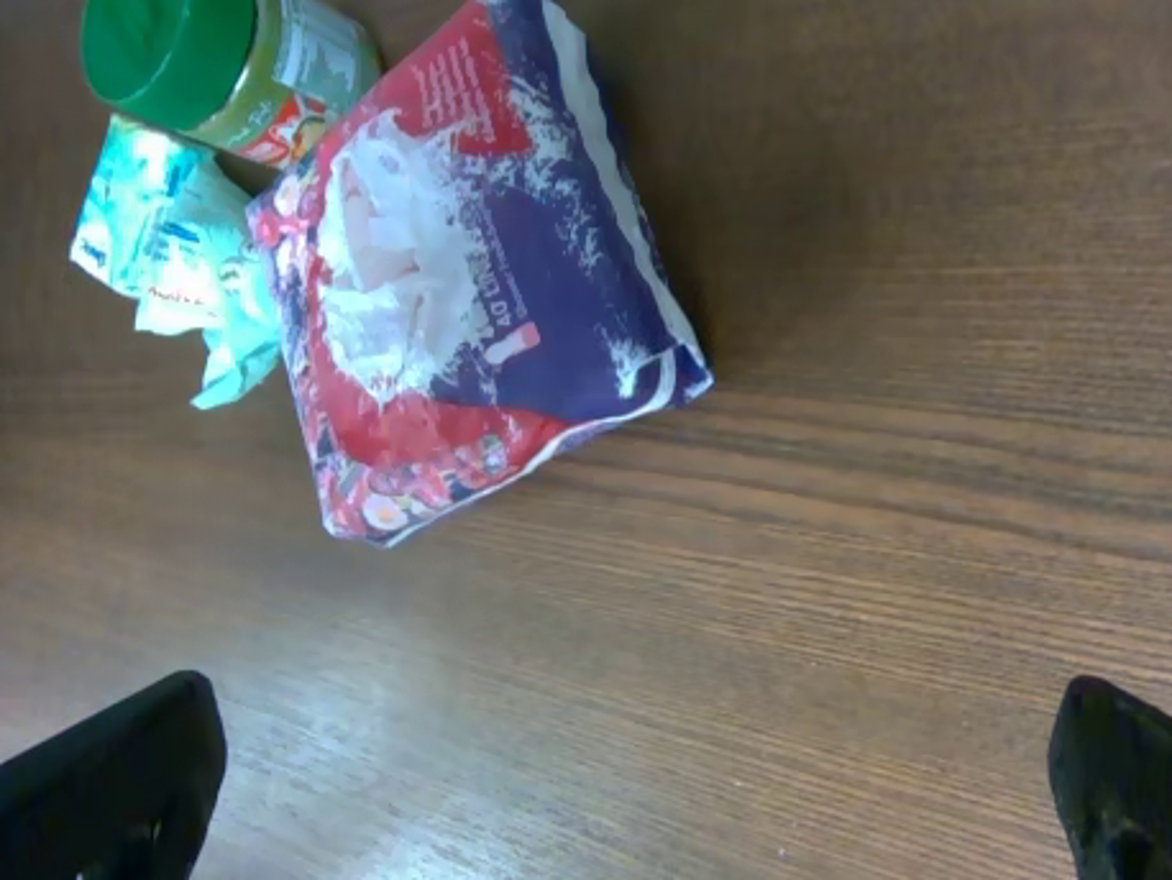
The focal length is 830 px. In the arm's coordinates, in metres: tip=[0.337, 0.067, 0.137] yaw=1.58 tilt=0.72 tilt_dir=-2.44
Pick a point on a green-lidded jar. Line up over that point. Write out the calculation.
Green-lidded jar: at (229, 60)
Where the gripper would land: (898, 598)
Gap right in the picture ≈ -0.195 m
Gap up in the picture ≈ 0.170 m
Picture right, in the arm's axes = (cos(yaw), sin(yaw)) = (cos(1.58), sin(1.58)) = (-0.009, 1.000)
Picture up, in the arm's axes = (-sin(yaw), cos(yaw)) = (-1.000, -0.009)
Move = gap right · picture right + gap up · picture up = -0.195 · (-0.009, 1.000) + 0.170 · (-1.000, -0.009) = (-0.168, -0.197) m
Goal = tip + move = (0.337, 0.067) + (-0.168, -0.197) = (0.169, -0.130) m
Distance to move = √((-0.168)² + (-0.197)²) = 0.259 m
Lined up to begin with (within 0.02 m)? 0.259 ≥ 0.02, so no
